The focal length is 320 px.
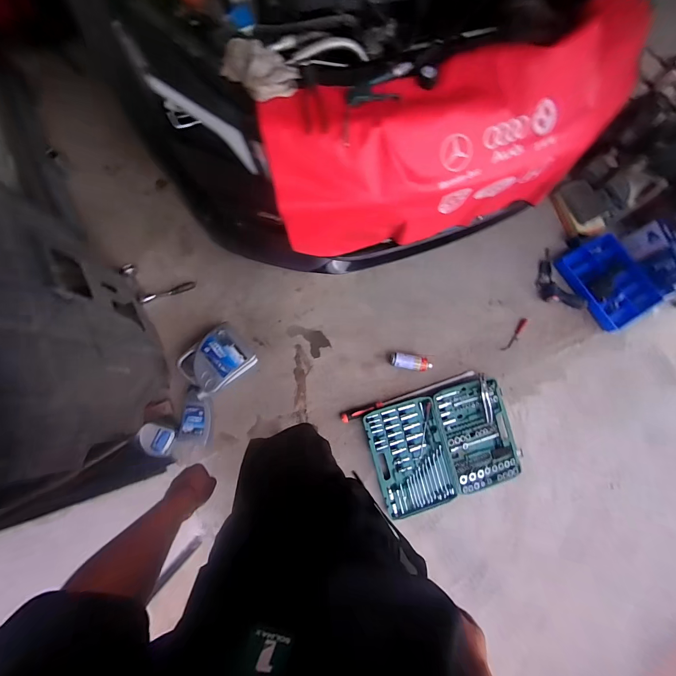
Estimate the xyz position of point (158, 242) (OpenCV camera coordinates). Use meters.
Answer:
(-0.843, -0.450, 1.524)

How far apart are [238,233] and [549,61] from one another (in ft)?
3.271

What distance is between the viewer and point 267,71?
2.463 feet

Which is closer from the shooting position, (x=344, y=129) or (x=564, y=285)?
(x=344, y=129)

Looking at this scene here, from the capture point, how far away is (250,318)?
1.482 meters

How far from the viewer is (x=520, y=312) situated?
5.257 feet

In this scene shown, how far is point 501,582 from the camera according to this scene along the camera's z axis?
5.339 feet

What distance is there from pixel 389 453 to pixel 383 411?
174 millimetres

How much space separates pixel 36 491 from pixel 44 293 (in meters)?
0.561

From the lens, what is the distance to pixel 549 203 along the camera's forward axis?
1.699 meters

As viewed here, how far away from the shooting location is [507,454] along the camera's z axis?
1.446 m

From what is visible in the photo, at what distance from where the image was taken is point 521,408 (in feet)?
5.045

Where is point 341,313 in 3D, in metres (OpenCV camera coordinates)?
(0.018, -0.115, 1.552)

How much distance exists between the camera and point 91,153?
155.4 centimetres

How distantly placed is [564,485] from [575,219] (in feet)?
4.346

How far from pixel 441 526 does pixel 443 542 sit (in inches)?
2.76

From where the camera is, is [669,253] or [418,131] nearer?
[418,131]

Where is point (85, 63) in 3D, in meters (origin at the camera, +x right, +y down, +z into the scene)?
(-1.387, -1.506, 1.781)

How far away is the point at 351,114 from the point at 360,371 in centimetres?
97.6

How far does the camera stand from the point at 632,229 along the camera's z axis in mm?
1653
